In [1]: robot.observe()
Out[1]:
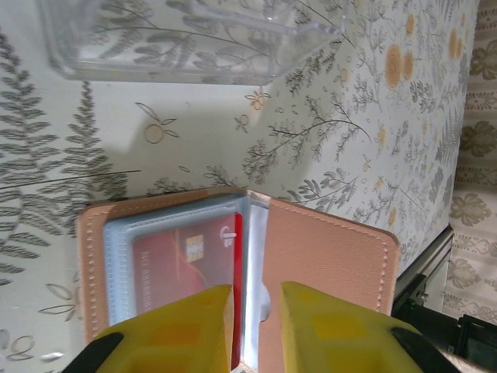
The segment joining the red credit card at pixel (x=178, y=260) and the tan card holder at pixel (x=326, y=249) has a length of 56 millimetres.
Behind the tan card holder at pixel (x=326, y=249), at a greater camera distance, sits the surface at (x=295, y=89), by 77 millimetres.
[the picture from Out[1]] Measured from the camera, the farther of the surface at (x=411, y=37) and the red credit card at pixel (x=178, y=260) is the surface at (x=411, y=37).
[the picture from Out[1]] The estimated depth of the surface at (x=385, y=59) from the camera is 272 millimetres.
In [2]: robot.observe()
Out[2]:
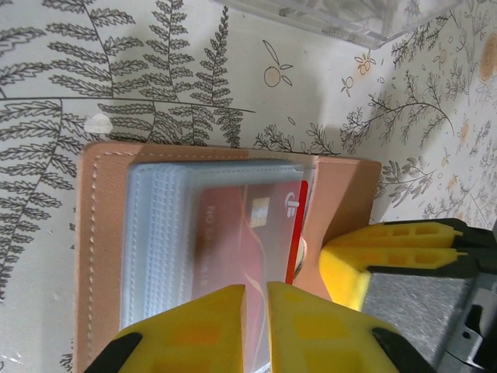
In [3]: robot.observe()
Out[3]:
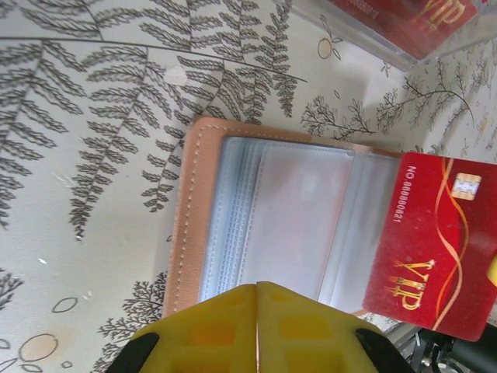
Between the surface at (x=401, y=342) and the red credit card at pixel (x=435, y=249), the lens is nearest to the red credit card at pixel (x=435, y=249).
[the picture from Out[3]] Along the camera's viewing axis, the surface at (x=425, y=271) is 135 millimetres out.
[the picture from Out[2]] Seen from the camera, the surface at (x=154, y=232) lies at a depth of 85 millimetres.
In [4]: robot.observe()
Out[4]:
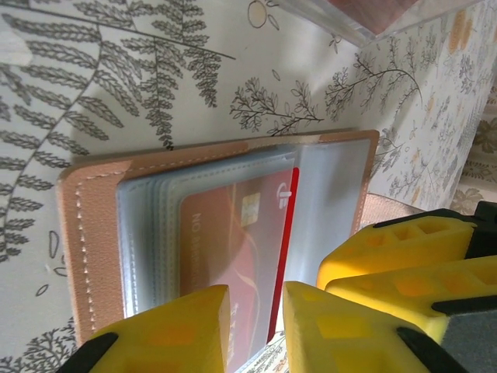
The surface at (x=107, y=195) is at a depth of 71 millimetres.
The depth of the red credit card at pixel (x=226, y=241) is 96 millimetres.
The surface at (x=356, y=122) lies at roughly 170 millimetres from the camera.
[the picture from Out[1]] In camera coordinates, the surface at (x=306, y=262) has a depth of 115 millimetres.
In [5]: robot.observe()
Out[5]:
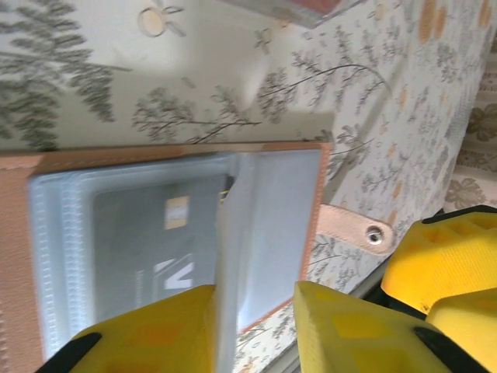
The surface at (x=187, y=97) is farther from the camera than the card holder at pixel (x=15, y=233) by 30 millimetres.
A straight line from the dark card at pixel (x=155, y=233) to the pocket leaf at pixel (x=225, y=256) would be 40 millimetres long.
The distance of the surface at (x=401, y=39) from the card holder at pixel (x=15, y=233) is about 261 millimetres.
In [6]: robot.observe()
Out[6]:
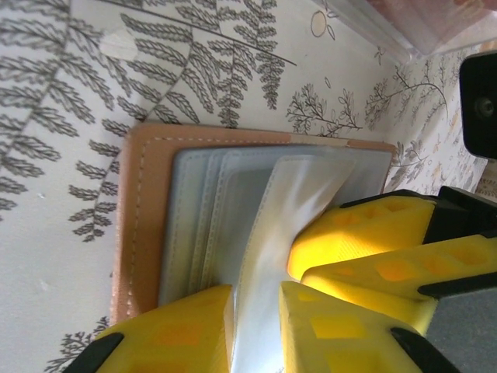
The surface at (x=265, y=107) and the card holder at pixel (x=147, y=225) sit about 50 millimetres from each other.
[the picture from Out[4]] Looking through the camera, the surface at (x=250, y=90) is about 103 millimetres away.
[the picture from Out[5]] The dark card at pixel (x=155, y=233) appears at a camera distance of 99 millimetres.
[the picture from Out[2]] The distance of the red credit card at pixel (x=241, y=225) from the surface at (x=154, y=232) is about 27 millimetres.
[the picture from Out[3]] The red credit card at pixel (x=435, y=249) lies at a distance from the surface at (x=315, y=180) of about 64 millimetres.
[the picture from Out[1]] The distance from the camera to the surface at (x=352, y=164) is 257 millimetres.
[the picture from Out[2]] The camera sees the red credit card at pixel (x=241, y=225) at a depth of 97 millimetres.
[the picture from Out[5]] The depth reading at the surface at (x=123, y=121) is 93 millimetres.
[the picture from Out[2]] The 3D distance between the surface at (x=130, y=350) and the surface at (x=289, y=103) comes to 107 millimetres.
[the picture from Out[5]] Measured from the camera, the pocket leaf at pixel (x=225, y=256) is 130 millimetres away.
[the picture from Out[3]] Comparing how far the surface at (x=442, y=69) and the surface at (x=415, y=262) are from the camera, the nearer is the surface at (x=415, y=262).
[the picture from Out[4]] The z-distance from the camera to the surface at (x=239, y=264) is 105 millimetres.
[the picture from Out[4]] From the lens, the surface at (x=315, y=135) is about 131 millimetres away.
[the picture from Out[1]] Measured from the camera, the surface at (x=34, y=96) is 95 millimetres away.
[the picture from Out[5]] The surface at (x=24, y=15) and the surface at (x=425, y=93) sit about 333 millimetres from each other.
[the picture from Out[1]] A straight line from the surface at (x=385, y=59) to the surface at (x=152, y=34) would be 230 millimetres long.
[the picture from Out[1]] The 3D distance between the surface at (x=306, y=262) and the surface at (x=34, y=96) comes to 108 millimetres.
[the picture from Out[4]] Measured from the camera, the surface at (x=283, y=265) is 131 millimetres away.
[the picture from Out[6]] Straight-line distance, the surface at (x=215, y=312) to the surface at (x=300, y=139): 68 millimetres.
